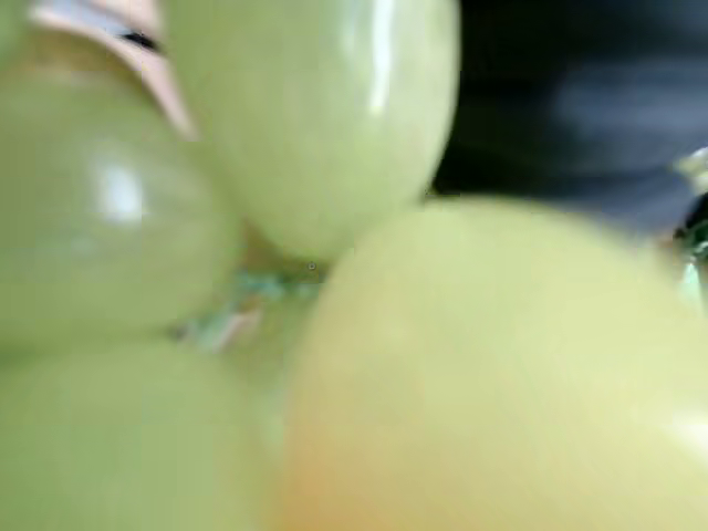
Comparing the spot at pixel column 28, row 271 and the spot at pixel column 548, row 230, the smaller distance from the camera belongs to the spot at pixel column 28, row 271.
The camera is separated from the spot at pixel column 276, row 498 by 0.065 m.
The distance from the camera to the spot at pixel column 371, row 342 is 0.063 m.
The straight-line distance between the spot at pixel column 276, row 498 and the spot at pixel column 28, row 271 is 0.054 m.
The depth of the spot at pixel column 54, row 54 is 0.064 m.
Going straight from the spot at pixel column 54, row 54 to the spot at pixel column 548, row 230 covers 0.101 m.
